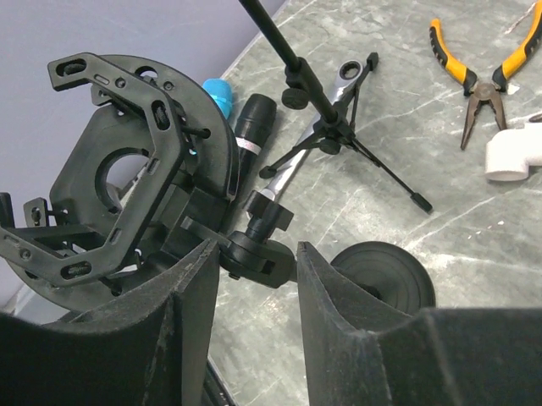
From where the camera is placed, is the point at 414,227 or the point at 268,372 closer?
the point at 414,227

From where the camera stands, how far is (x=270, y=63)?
20.23 inches

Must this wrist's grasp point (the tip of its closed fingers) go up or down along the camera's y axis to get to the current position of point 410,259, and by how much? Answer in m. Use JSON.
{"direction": "down", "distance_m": 0.036}

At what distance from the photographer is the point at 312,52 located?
0.485 meters

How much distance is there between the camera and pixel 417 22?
42.6 centimetres

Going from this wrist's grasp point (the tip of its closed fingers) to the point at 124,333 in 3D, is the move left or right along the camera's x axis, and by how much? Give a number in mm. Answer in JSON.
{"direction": "left", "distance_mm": 17}

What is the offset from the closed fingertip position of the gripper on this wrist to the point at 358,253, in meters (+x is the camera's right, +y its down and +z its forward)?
(0.094, 0.033, 0.223)

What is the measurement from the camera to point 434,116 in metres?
0.387

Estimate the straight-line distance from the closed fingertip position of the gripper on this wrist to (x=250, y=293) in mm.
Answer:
297

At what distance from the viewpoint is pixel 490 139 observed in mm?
355

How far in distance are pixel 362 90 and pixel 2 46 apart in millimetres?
410

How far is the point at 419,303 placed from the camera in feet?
1.086

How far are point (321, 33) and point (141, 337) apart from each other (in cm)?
50.0

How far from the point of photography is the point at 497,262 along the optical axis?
0.326 m

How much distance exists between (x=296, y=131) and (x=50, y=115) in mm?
326

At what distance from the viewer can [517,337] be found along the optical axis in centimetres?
3.2

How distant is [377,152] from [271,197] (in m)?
0.132

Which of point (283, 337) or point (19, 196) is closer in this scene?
point (283, 337)

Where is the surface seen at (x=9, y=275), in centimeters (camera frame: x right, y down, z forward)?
(-43.6, 12.1, 60.7)

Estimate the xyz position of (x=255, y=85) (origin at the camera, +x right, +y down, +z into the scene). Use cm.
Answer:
(-2.2, -16.5, 51.5)

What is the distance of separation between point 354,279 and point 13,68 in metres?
0.451

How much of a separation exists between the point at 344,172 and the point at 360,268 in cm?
11.3

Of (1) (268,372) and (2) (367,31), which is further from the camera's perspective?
(2) (367,31)

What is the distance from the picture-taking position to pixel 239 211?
1.525 feet

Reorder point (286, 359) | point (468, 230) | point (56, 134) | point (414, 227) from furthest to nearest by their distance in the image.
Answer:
point (56, 134) > point (286, 359) > point (414, 227) > point (468, 230)

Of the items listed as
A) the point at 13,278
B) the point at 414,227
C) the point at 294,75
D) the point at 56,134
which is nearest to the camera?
the point at 294,75

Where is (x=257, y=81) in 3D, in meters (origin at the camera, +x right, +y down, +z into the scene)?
(-0.018, -0.171, 0.515)
